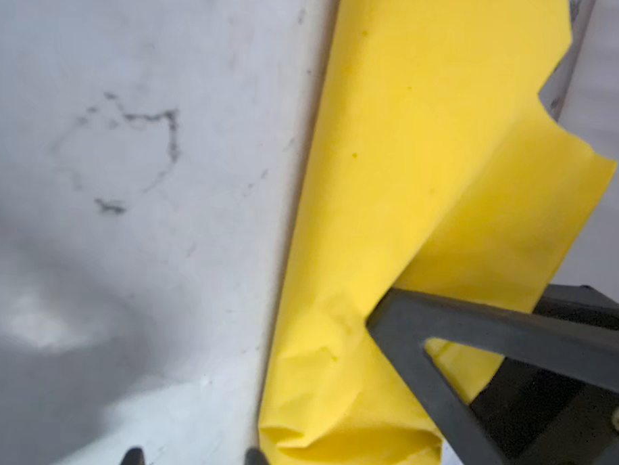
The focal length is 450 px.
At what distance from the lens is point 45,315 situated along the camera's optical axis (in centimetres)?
7.7

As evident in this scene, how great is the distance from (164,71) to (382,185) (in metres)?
0.064

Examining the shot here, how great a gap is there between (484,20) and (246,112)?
0.061 m

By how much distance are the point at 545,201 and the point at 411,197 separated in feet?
0.159

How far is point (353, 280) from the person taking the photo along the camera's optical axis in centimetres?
13.2

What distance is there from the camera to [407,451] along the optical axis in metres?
0.168

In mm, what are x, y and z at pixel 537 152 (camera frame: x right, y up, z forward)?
(63, 22, 153)

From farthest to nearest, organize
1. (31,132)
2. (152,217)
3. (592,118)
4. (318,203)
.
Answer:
(592,118) → (318,203) → (152,217) → (31,132)

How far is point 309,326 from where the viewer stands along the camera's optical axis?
0.129 meters

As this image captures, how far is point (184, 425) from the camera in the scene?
117 mm

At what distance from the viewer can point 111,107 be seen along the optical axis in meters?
0.074

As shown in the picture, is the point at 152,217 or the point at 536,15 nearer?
the point at 152,217

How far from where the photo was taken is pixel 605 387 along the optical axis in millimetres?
139

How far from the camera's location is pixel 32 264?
72mm

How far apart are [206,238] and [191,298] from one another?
14 millimetres

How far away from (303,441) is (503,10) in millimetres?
121

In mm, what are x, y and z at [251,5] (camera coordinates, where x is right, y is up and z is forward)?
(-12, 42, 90)

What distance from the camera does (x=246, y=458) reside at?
9.1cm

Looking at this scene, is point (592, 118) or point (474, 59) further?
point (592, 118)

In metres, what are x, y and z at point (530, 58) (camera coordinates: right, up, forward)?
(0.052, 0.041, 0.130)

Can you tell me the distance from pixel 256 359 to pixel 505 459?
76mm

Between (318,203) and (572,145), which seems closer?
(318,203)

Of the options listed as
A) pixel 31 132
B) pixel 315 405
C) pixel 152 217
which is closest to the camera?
pixel 31 132
